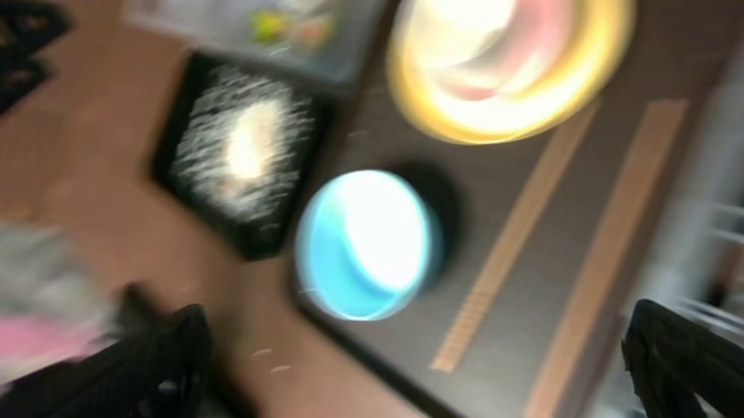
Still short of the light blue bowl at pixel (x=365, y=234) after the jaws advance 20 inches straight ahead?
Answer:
no
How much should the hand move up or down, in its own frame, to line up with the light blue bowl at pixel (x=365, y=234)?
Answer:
5.3 inches down
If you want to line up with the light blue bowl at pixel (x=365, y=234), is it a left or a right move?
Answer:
left
